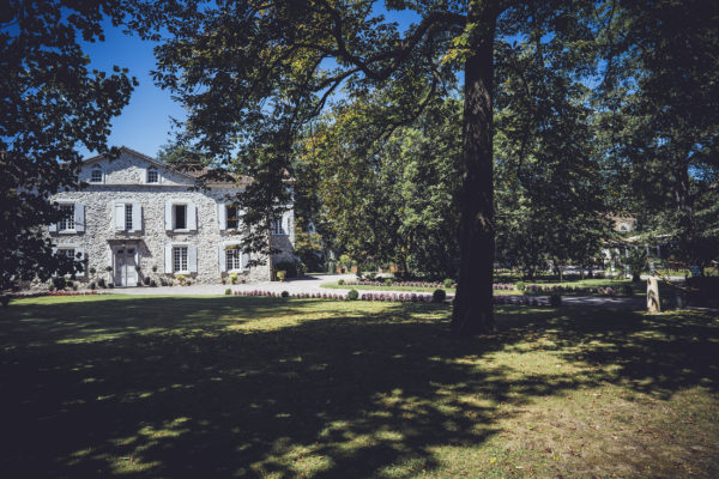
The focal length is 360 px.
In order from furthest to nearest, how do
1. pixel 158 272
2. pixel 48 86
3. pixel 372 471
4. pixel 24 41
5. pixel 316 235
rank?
pixel 316 235, pixel 158 272, pixel 48 86, pixel 24 41, pixel 372 471

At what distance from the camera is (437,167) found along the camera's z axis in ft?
46.8

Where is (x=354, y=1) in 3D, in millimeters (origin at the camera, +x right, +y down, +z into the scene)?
(-133, -5856, 8766)

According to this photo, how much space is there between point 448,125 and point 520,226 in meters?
11.3

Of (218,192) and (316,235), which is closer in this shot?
(218,192)

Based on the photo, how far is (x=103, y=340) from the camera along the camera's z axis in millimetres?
8539

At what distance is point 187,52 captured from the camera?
7191 mm

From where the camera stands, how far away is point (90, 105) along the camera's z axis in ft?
19.6

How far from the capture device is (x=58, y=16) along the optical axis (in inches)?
187

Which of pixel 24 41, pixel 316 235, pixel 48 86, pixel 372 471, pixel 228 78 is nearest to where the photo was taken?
pixel 372 471

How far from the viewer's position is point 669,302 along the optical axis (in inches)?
460

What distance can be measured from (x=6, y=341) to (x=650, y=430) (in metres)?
12.6

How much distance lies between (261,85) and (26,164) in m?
4.51

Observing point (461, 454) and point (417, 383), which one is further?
point (417, 383)

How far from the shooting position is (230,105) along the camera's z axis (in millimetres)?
7570

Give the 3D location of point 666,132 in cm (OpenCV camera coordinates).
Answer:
(1590, -555, 1842)

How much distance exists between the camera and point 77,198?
85.7 feet

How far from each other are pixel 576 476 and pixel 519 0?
26.2 feet

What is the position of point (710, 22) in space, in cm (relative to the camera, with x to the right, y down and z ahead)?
(580, -360, 589)

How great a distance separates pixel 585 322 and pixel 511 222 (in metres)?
12.5

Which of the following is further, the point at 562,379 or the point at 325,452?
the point at 562,379

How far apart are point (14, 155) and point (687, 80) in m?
12.4

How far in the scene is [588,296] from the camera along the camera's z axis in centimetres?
1536
